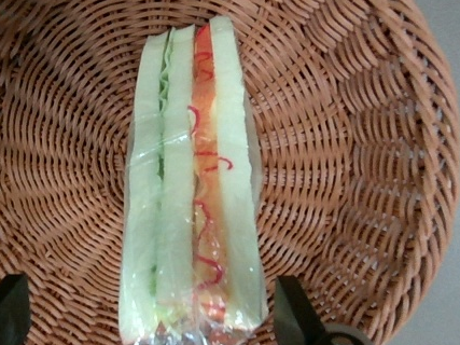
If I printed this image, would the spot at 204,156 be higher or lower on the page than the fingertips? Higher.
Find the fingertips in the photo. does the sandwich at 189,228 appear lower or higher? Higher.
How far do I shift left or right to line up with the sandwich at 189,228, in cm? 1.3 centimetres to the right.
